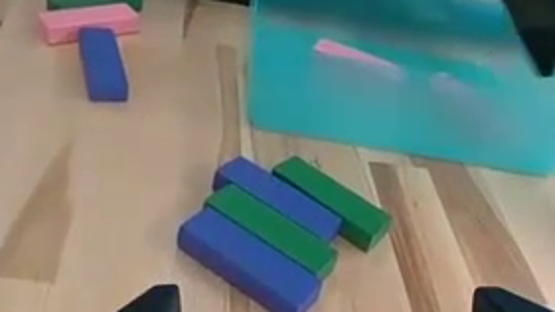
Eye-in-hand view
Question: Using pixel coordinates with the origin at the top-left corner, does the blue block at (x=263, y=273) have a larger x value than the pink block at (x=115, y=16)?
[1] yes
[2] no
Answer: 1

Question: In a camera coordinate system whose z axis points into the scene, would the pink block at (x=115, y=16) sit at a higher z than the blue block at (x=263, y=273)?
[1] yes
[2] no
Answer: 1

Question: Seen from the reverse side of a transparent slide of this photo, which side of the blue block at (x=263, y=273) is the green block at (x=364, y=220) on: left or right?
[1] right
[2] left
Answer: 2

Question: If the only one of the pink block at (x=115, y=16) and the blue block at (x=263, y=273) left unmoved is the one nearest the lens, is the blue block at (x=263, y=273) left unmoved?
[1] yes
[2] no
Answer: 1

Question: Tap the green block at (x=364, y=220) on its right side, camera view. Does the green block at (x=364, y=220) end up closer or farther, relative to the pink block at (x=115, y=16)?
[1] closer
[2] farther
Answer: 1

